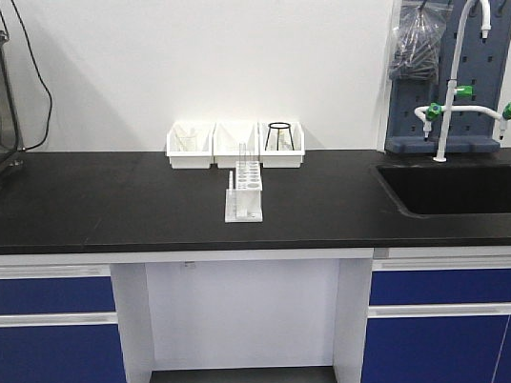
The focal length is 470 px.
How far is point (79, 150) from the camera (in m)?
1.796
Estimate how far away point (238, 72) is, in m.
1.691
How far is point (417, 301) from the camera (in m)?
1.266
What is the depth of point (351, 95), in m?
1.732
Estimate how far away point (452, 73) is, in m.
1.620
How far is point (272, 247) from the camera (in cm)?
116.1
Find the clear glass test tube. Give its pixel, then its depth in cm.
(245, 147), 178.4 cm
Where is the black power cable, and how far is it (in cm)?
(23, 27), 159.8 cm
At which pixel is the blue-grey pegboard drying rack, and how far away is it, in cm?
(418, 109), 170.0 cm
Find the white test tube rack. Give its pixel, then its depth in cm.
(244, 194), 123.8 cm
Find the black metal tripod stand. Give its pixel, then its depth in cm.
(277, 126), 174.4 cm
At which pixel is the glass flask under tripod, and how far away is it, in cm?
(285, 145), 170.2 cm
